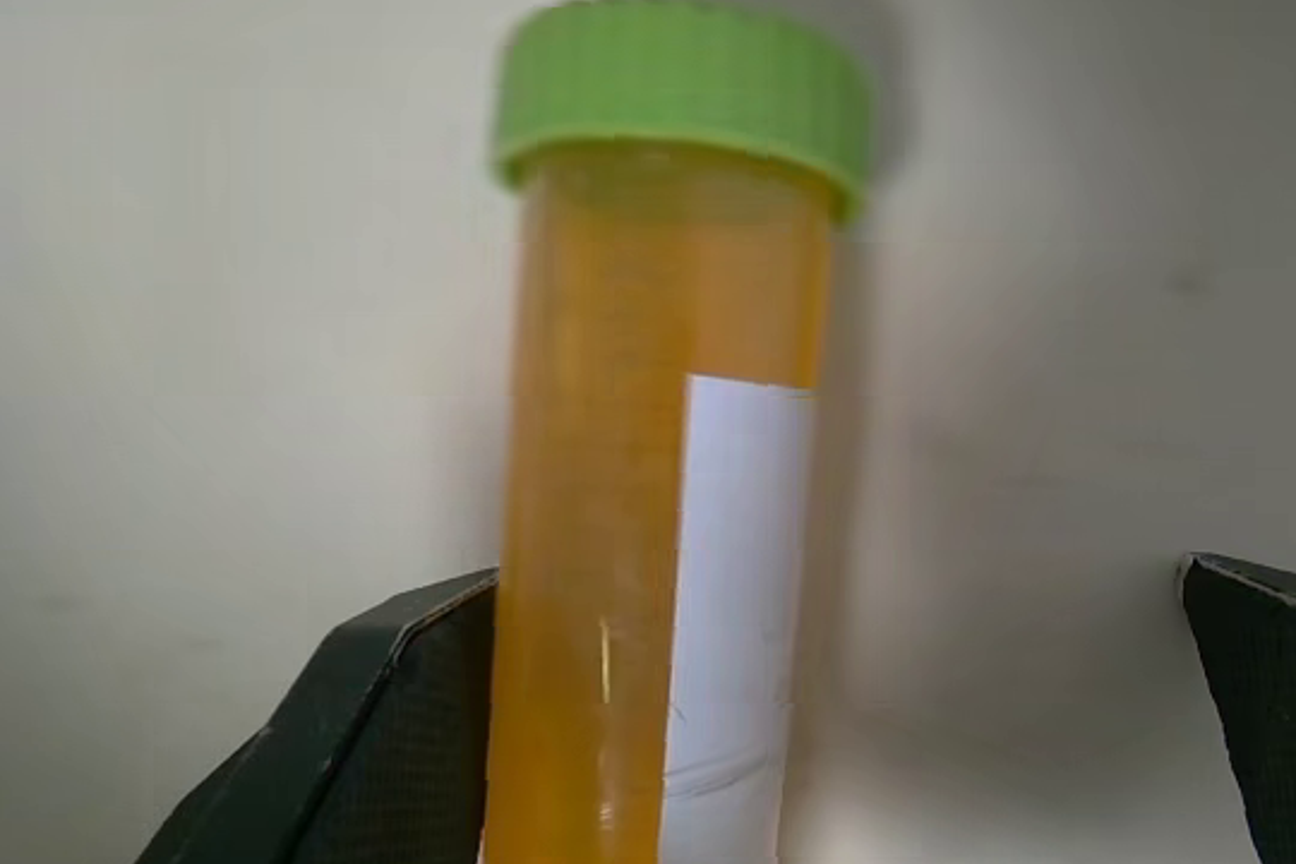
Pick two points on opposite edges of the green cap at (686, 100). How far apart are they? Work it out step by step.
True size: about 3.3 cm
Edges: (503, 84), (869, 116)
Size in the image = sqrt((869 - 503)^2 + (116 - 84)^2) = 367 px
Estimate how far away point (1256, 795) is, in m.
0.086
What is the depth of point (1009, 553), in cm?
10.5
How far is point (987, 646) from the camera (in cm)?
10.6
